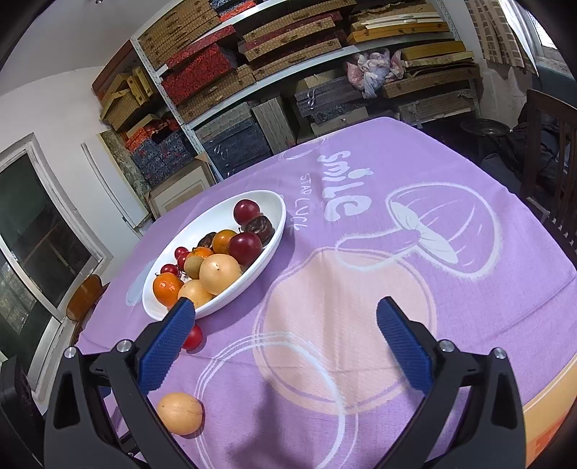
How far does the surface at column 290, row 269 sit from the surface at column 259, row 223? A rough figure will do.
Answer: 3 inches
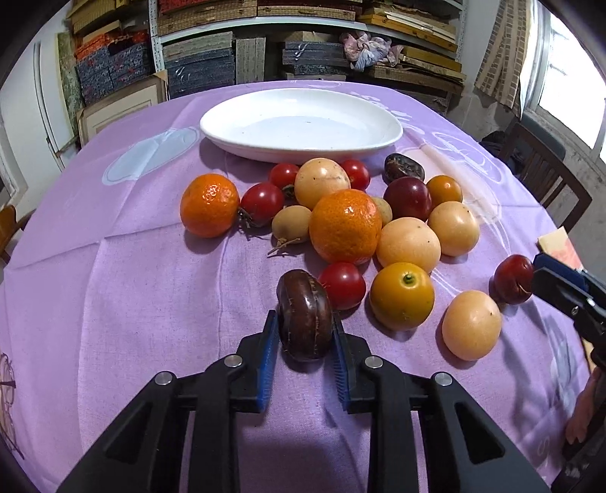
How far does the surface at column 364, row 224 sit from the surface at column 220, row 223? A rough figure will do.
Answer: 4 inches
